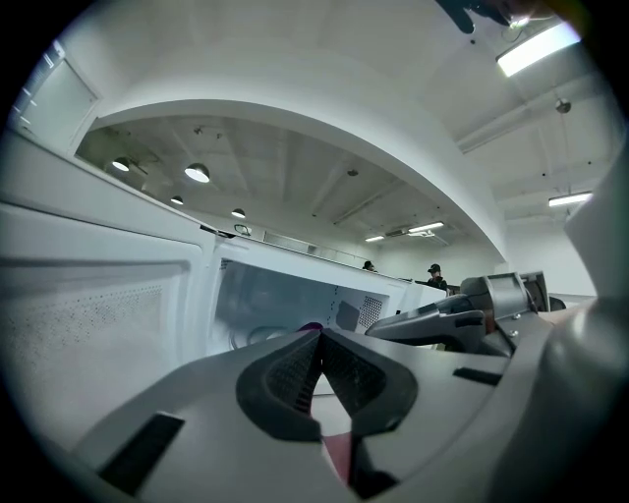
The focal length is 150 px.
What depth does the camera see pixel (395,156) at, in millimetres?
Depth: 1141 millimetres.

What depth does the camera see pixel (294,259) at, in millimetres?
Depth: 199 millimetres.

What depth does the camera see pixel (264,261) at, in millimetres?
Depth: 188 millimetres.

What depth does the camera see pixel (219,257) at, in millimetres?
Depth: 172 millimetres.

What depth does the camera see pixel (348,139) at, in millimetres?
Depth: 1093 millimetres.

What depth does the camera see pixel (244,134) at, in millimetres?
Depth: 2292 millimetres.

